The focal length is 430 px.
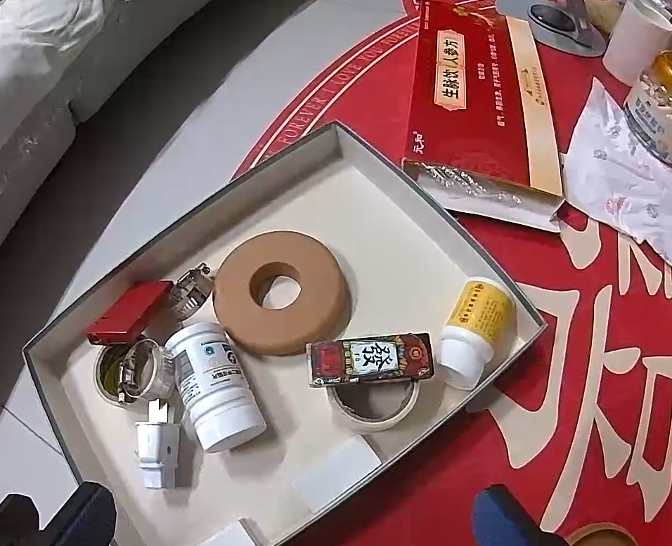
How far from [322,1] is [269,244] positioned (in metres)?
1.293

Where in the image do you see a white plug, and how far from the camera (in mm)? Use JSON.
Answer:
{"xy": [157, 451], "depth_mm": 214}

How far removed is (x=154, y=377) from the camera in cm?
23.3

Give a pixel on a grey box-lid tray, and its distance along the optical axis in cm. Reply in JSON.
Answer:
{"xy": [379, 211], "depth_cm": 31.4}

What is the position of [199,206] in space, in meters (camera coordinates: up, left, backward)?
(0.048, 0.092, -0.287)

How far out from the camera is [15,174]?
65.2 centimetres

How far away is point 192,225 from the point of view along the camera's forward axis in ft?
0.958

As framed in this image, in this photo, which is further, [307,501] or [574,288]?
[574,288]

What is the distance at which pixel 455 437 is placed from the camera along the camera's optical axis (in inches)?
9.59

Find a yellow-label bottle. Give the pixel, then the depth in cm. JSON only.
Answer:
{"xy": [474, 320], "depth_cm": 23.8}

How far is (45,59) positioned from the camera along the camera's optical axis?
0.614 meters

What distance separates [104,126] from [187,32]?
0.432m

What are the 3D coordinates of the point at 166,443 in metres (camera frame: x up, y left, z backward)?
(-0.097, 0.098, -0.223)

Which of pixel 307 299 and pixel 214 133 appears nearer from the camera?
pixel 307 299

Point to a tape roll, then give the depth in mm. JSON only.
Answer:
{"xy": [400, 417], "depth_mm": 221}

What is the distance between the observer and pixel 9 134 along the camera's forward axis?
60.1 cm

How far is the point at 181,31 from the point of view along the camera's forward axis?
1.170m

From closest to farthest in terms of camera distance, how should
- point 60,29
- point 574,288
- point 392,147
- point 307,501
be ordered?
point 307,501
point 574,288
point 392,147
point 60,29

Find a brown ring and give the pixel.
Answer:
(324, 317)

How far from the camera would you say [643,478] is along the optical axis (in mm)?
222

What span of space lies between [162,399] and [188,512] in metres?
0.073

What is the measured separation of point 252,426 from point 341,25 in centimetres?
125.3

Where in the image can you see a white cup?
(636,32)
